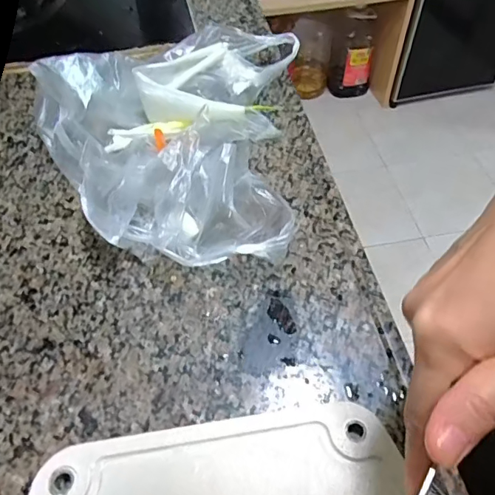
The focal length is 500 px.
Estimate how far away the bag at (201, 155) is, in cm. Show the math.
Opposite edges: (38, 131), (279, 131)
Real span ≈ 23.4 cm
Span in pixels = 279 − 38 = 241 px
Depth = focal length × real span ÷ span in pixels = 500 × 23.4 ÷ 241 = 48.5 cm
